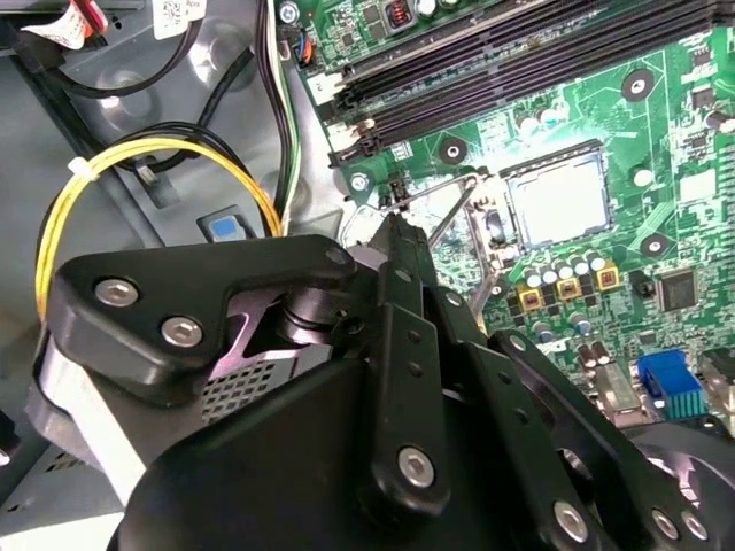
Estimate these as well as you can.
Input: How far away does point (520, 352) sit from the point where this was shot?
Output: The depth is 11.5cm.
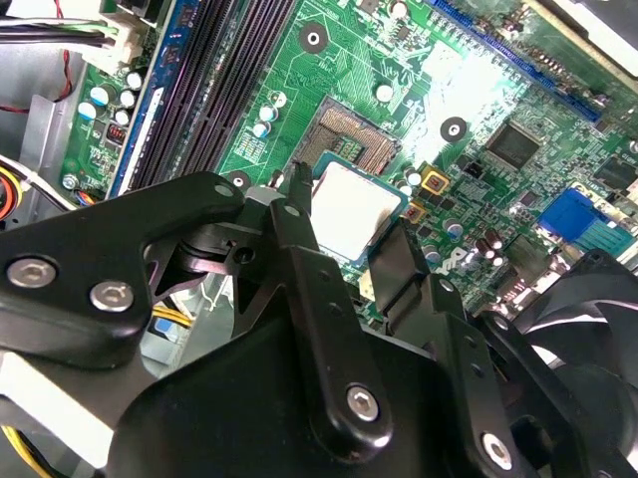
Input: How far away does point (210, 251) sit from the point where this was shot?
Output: The depth is 10.6cm.
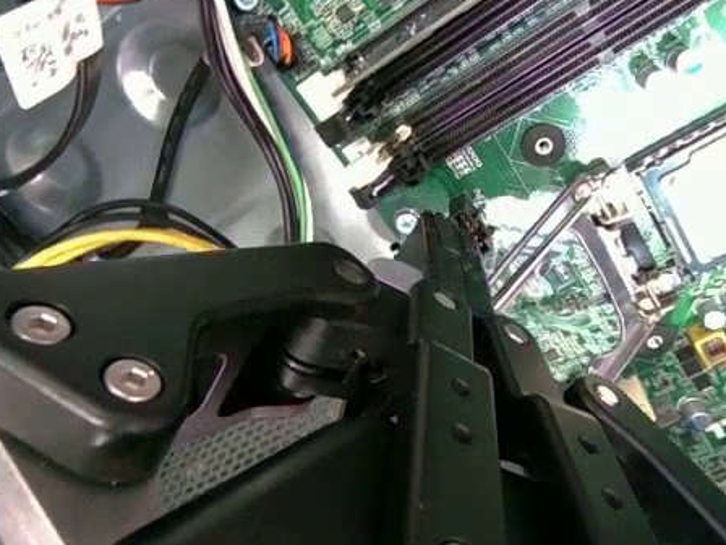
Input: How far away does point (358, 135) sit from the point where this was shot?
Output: The depth is 16.5cm.
